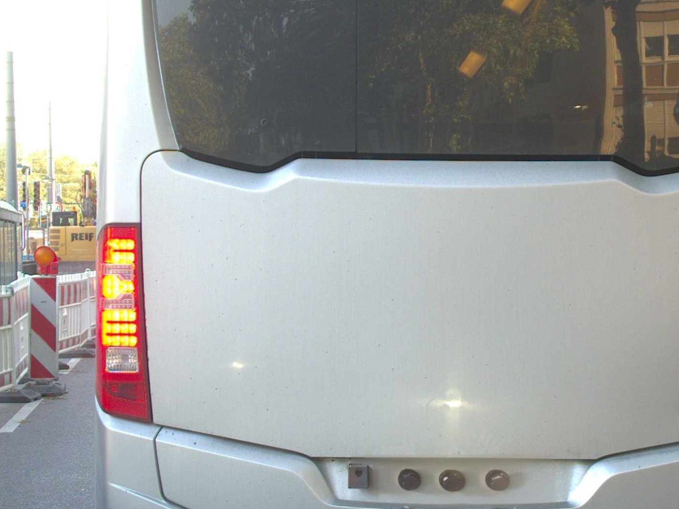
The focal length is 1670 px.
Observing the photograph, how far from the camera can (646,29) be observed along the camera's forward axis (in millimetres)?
5721

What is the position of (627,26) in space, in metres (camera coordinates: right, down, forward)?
(0.98, -0.77, 5.71)

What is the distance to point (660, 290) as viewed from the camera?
18.7ft

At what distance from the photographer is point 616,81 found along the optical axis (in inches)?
225

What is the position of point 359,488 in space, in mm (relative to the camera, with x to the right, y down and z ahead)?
(68, 793, 5710)

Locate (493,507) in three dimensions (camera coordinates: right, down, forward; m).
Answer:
(0.52, 0.85, 5.68)

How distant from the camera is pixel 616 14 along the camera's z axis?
18.8ft

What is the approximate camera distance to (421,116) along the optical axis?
5685mm

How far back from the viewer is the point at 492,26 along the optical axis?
571cm

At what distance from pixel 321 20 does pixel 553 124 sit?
870 mm

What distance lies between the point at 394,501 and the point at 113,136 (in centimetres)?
157

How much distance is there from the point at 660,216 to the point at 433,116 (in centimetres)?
84

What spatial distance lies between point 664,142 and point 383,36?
1.03 meters

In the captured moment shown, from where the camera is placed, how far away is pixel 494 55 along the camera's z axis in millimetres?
5717

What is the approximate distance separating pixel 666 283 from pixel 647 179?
1.20 ft

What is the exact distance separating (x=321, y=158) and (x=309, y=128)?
11 centimetres

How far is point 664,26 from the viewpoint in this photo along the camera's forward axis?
5752 mm

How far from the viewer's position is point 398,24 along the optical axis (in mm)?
5681
